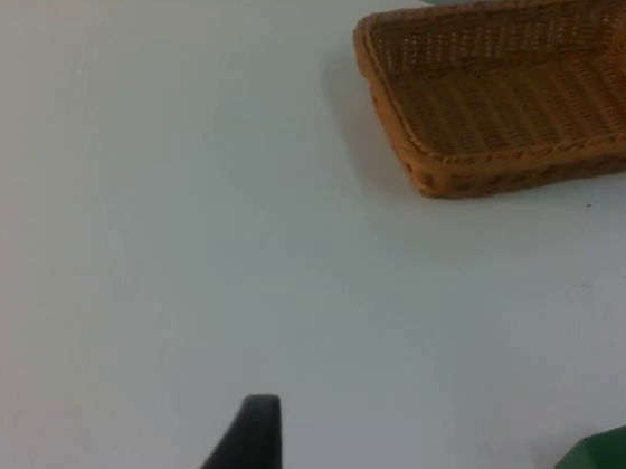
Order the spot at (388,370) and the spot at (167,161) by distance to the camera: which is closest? spot at (388,370)
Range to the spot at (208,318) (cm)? 48.1
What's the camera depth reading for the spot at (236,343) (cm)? 46.9
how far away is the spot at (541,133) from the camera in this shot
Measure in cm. 60.2
